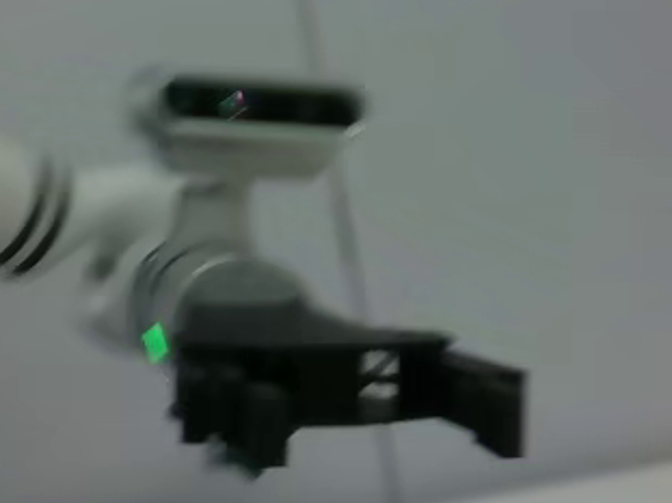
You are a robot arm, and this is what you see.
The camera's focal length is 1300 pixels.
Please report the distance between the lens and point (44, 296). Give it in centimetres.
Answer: 85.3 centimetres.
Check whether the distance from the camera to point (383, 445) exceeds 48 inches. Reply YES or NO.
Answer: NO.
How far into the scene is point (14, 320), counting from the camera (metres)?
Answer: 0.852 metres.
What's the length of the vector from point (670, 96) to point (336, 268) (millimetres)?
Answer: 257 millimetres.
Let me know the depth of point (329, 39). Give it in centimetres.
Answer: 85.3 centimetres.
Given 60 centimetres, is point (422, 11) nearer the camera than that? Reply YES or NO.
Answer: NO.
